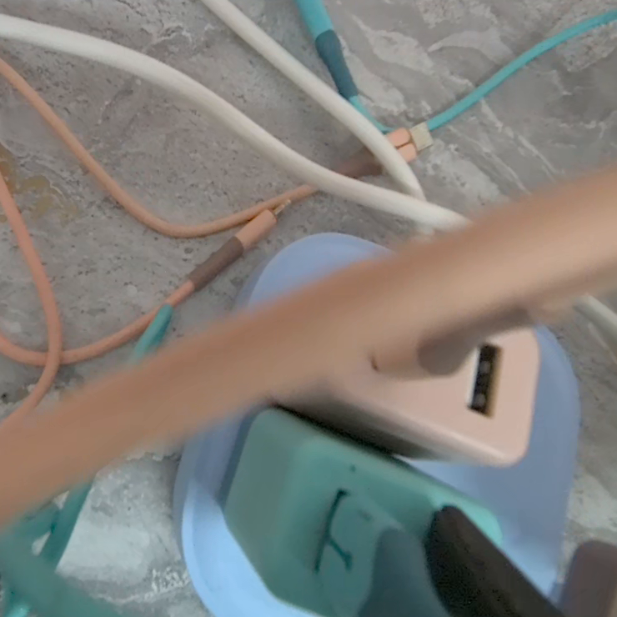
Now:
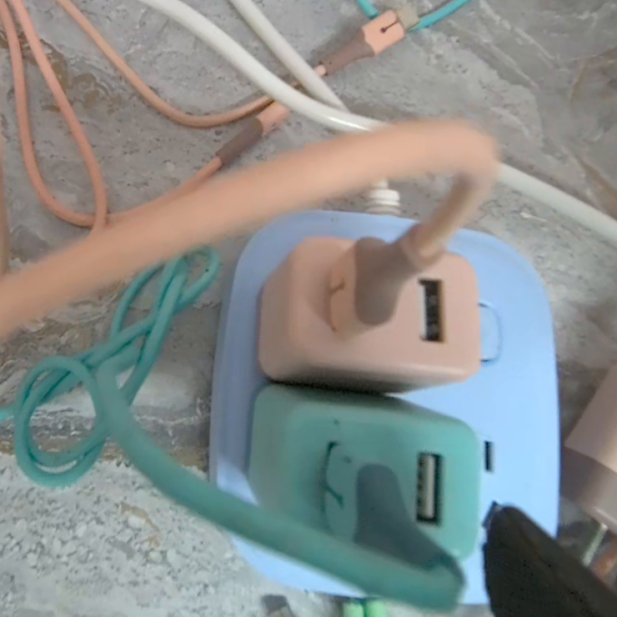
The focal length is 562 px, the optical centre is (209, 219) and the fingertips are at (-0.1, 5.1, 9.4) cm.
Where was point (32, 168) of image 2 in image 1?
out of view
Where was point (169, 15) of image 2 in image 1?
[146, 103]
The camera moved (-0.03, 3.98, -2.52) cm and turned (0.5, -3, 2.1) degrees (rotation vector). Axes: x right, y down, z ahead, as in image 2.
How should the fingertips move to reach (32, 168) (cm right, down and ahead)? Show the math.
In image 1: out of view, so can't triangulate
Estimated depth ≈ 19.2 cm
Right of the camera = (x - centre x) * depth / focal length = (32 - 209) * 19.2 / 562 = -6.0 cm
Down from the camera = (y - centre y) * depth / focal length = (168 - 219) * 19.2 / 562 = -1.7 cm
From the fingertips = (right, down, depth) - fingertips = (-6.0, -1.7, 19.2) - (-0.1, 5.1, 9.4) = (-5.9, -6.8, 9.8) cm
Between the fingers? no
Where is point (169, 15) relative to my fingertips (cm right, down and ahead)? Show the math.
In image 1: (146, 103)
Lens distortion: small
With the camera's turn undone = (146, 103) rotated by (-0.5, 3, -2.1) degrees = (172, 110)
Disparity in y = 110 - 15 = 95 px
Pixels from centre = 110 - 219 = -109 px
Depth = (focal length * move down - pixels from centre * move ahead) / disparity = (562 * 3.98 - (-109) * (-2.52)) / 95 = (2236.76 - 274.68) / 95 = 1962.08 / 95 = 20.7 cm
Right of the camera ≈ -1.4 cm
Down from the camera ≈ -7.0 cm
From the fingertips = (right, down, depth) - fingertips = (-1.4, -7.0, 20.7) - (-0.1, 5.1, 9.4) = (-1.3, -12.1, 11.3) cm
Between the fingers? no
